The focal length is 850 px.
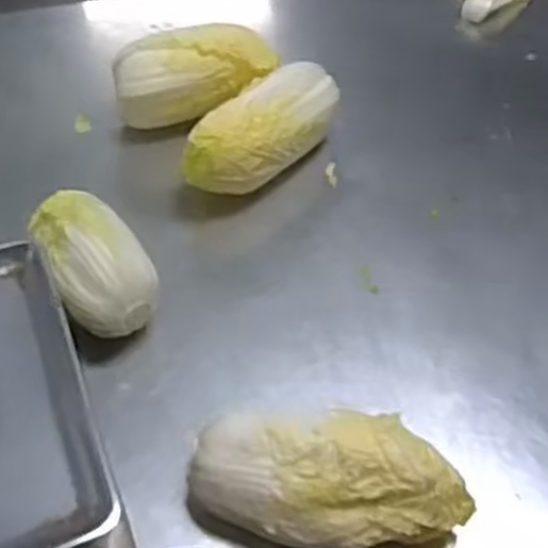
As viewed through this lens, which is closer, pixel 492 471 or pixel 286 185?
pixel 492 471

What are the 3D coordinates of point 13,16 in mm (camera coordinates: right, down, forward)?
(-315, -309, 984)

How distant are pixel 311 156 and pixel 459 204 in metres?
0.16

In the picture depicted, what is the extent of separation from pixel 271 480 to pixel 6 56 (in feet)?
1.95

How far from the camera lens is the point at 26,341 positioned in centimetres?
60.5

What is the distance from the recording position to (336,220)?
0.83m

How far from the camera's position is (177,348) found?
0.74 meters

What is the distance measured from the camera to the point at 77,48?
3.122ft

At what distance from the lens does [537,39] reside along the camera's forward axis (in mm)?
1020

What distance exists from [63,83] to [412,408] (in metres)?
0.51

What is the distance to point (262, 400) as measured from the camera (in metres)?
0.71

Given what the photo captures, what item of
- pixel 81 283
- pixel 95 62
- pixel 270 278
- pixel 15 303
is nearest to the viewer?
pixel 15 303

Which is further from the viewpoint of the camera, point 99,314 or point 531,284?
point 531,284

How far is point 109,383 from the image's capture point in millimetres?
708

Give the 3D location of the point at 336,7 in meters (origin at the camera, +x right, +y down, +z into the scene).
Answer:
(0.082, -0.345, 1.064)

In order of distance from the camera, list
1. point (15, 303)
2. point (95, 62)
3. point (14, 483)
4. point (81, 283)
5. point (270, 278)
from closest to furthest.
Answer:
point (14, 483) < point (15, 303) < point (81, 283) < point (270, 278) < point (95, 62)

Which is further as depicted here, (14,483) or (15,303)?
(15,303)

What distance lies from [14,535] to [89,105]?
49.8 centimetres

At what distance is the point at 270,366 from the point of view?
0.73m

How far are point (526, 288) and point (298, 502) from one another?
31.8 centimetres

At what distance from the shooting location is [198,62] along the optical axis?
83.7 cm

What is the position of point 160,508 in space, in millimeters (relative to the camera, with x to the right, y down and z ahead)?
(-84, 168, 657)

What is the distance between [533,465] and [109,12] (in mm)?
701
